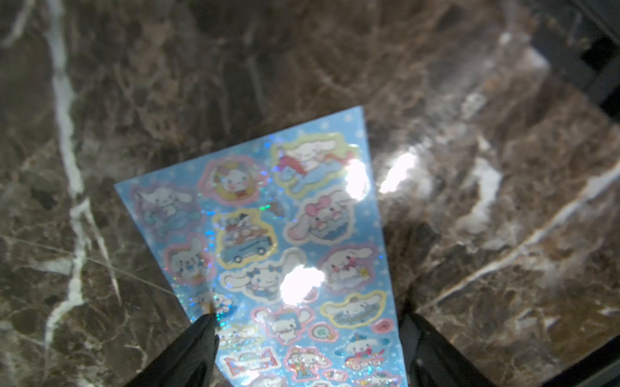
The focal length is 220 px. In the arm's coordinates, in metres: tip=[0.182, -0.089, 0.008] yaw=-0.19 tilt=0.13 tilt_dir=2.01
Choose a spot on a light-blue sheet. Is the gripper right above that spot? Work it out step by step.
Light-blue sheet: at (285, 234)
Where the gripper would land: (308, 322)
Gap right in the picture ≈ -0.009 m
Gap up in the picture ≈ 0.042 m
Picture right, in the arm's axes = (cos(yaw), sin(yaw)) = (cos(-0.19), sin(-0.19)) = (0.982, -0.189)
Picture up, in the arm's axes = (-sin(yaw), cos(yaw)) = (0.189, 0.982)
Move = gap right × picture right + gap up × picture up = -0.009 × (0.982, -0.189) + 0.042 × (0.189, 0.982) = (-0.001, 0.043) m
Target = tip + move = (0.182, -0.089) + (-0.001, 0.043) = (0.181, -0.046) m
Distance to move = √((-0.001)² + 0.043²) = 0.043 m
Lined up (within 0.02 m)? 0.043 ≥ 0.02, so no
